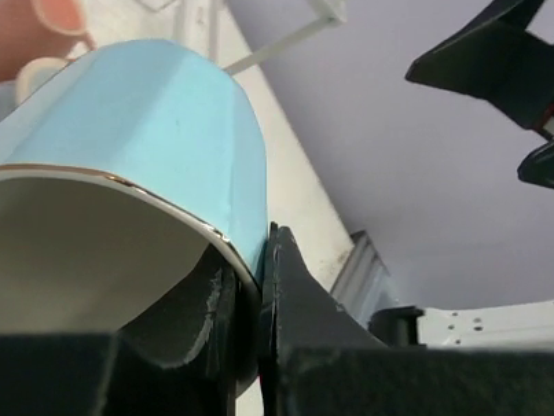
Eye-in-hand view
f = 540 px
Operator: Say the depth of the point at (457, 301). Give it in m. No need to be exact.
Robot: Approximately 0.96 meters.
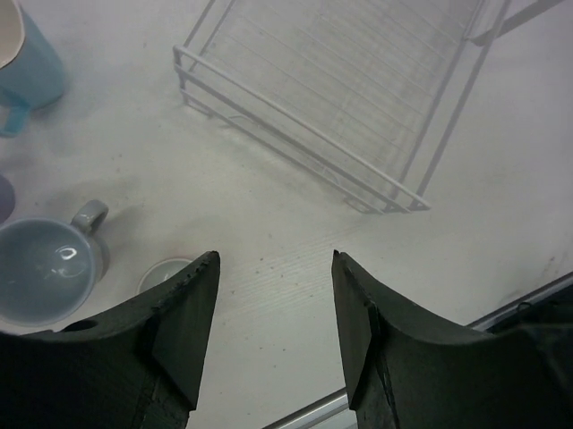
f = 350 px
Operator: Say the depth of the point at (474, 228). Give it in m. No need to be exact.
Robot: Approximately 0.49 meters.
